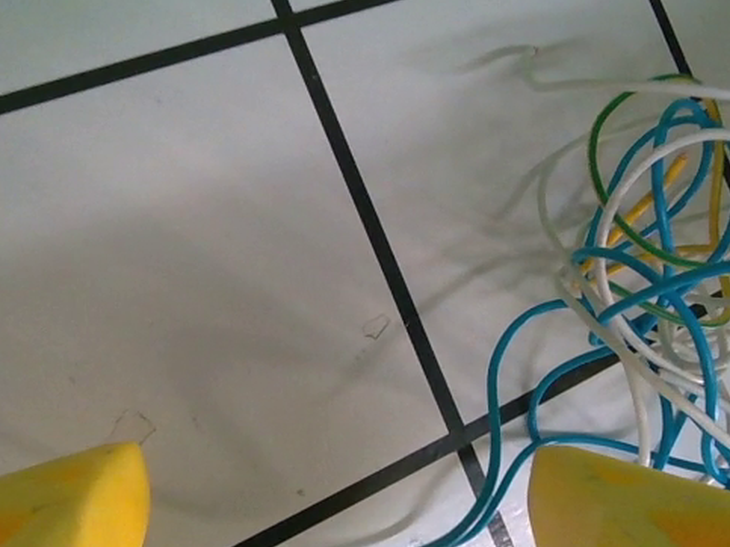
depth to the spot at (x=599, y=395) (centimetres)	14.6
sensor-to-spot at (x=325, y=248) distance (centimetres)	12.9
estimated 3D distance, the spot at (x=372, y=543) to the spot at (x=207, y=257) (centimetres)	6.9
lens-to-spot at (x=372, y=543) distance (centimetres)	12.7
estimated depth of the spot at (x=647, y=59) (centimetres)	16.0
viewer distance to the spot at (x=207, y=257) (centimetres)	12.2
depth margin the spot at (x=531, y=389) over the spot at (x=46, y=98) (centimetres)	2.7
